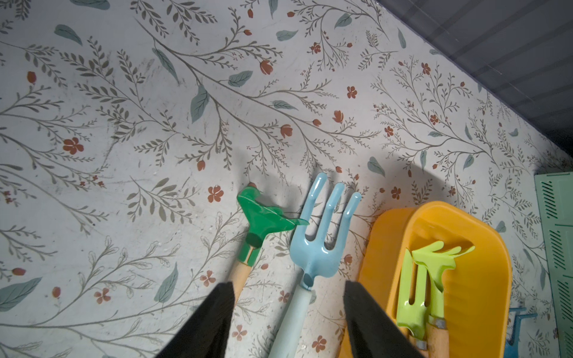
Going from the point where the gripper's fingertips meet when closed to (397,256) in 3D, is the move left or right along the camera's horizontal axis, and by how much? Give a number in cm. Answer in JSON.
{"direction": "right", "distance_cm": 11.0}

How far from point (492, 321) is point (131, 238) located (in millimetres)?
398

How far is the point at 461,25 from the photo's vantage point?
31.2 centimetres

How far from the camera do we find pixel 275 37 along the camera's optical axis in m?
0.245

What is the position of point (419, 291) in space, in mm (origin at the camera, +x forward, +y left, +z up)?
(262, -175, -137)

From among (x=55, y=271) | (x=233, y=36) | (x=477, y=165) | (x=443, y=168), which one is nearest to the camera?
(x=55, y=271)

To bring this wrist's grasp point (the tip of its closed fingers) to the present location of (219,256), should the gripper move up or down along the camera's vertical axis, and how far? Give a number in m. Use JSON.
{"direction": "down", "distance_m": 0.024}

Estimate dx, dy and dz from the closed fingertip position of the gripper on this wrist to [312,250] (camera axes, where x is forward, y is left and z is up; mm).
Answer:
(133, -30, -26)

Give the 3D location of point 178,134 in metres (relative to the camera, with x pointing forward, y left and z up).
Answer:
(0.205, 0.110, 0.042)

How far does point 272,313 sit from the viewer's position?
217mm

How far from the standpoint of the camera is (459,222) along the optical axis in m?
0.235

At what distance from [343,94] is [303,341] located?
0.284 meters

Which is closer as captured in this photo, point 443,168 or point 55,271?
point 55,271

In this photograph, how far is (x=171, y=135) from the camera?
20.3 cm

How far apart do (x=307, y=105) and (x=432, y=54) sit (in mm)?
241

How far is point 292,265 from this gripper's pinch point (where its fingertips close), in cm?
13.9

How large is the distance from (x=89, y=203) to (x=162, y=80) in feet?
0.419

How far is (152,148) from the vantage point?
0.197 metres

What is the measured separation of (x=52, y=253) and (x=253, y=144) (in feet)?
0.641

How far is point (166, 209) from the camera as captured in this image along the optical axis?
196 millimetres

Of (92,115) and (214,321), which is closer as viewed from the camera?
(214,321)

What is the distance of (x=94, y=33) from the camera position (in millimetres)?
191

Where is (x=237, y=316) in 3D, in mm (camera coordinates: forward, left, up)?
(207, 50, -133)

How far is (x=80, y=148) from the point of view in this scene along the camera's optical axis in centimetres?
18.1

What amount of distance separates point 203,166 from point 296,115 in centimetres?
12.1

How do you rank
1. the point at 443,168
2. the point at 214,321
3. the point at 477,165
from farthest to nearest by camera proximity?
1. the point at 477,165
2. the point at 443,168
3. the point at 214,321
